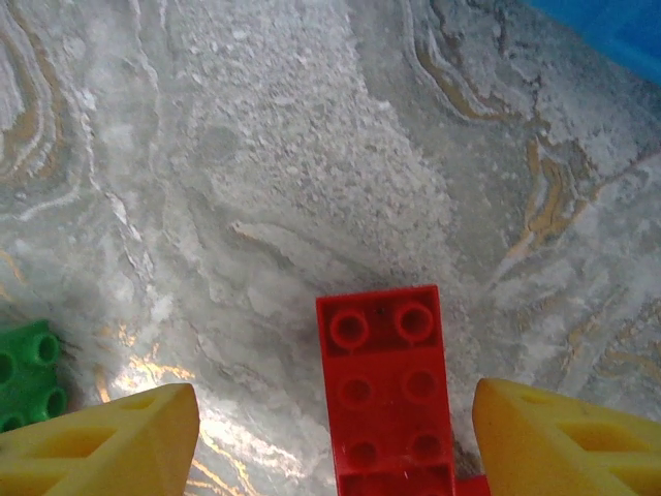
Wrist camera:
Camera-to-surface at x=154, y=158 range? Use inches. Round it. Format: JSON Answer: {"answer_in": 5}
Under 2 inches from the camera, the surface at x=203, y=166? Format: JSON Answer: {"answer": false}
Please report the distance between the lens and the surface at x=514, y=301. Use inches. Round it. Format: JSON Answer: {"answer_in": 5}
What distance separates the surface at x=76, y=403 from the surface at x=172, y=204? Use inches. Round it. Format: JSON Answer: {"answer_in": 3}
